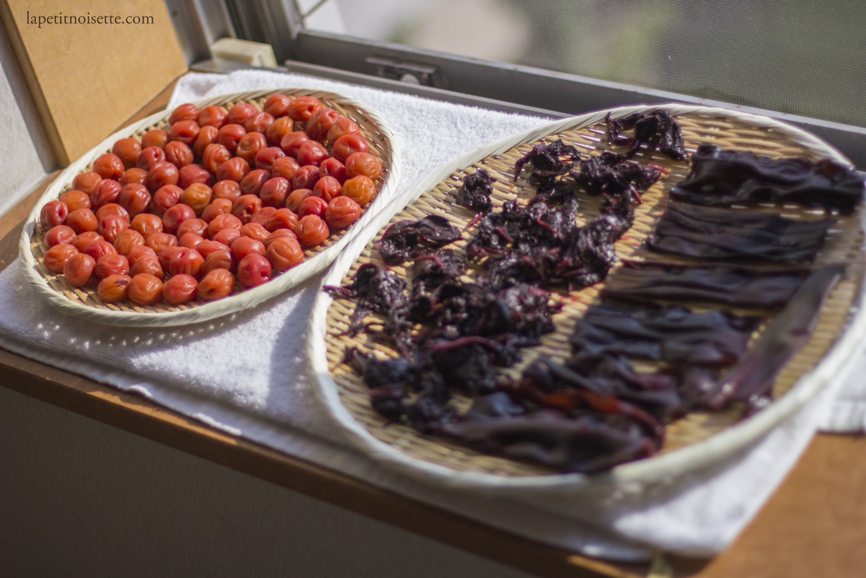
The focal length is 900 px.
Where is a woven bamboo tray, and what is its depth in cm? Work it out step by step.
Location: (240, 296)
Endpoints: (34, 288), (398, 151)
Size in the image = √((398 - 34)² + (288 - 151)²) = 389 px
Physical size ≈ 30.7 cm
Distance = focal length · physical size / size in the image = 900 · 30.7 / 389 = 71.0 cm
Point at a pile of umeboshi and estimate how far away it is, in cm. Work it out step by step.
Location: (211, 201)
Endpoints: (45, 256), (372, 154)
Size in the image = √((372 - 45)² + (256 - 154)²) = 343 px
Physical size ≈ 28.6 cm
Distance = focal length · physical size / size in the image = 900 · 28.6 / 343 = 75.0 cm
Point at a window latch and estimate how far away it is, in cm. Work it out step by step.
Location: (404, 71)
Endpoints: (364, 61), (437, 79)
Size in the image = √((437 - 364)² + (79 - 61)²) = 75 px
Physical size ≈ 8.0 cm
Distance = focal length · physical size / size in the image = 900 · 8.0 / 75 = 96.0 cm
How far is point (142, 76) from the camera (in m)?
0.93
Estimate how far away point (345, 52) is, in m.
0.99
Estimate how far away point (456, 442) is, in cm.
56.9
